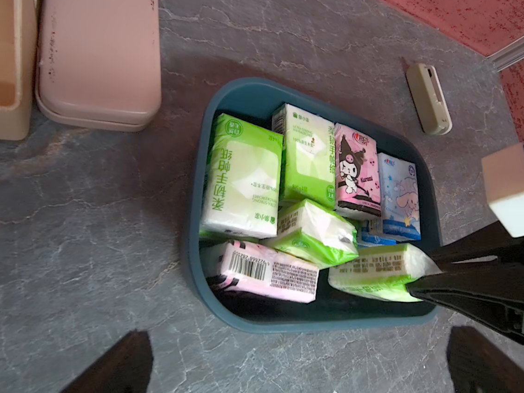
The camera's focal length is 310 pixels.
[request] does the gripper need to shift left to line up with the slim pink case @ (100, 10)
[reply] yes
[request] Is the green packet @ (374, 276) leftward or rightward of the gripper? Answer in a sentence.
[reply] Measured against the claw, the green packet @ (374, 276) lies right.
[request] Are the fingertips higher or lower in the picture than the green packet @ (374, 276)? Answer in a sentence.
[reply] The fingertips are lower in the picture.
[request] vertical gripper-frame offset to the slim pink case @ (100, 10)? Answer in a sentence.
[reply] Seen from the wrist camera, the slim pink case @ (100, 10) sits off the gripper axis vertically, at 80 mm up.
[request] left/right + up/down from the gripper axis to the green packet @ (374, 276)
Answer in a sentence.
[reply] To center the green packet @ (374, 276) on the tool axis, the gripper moves 53 mm right and 78 mm down.
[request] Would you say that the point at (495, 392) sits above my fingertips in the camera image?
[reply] No.
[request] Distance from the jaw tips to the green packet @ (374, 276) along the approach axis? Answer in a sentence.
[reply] Depth-wise, along the approach, the green packet @ (374, 276) lies in front of the fingers by 105 mm.
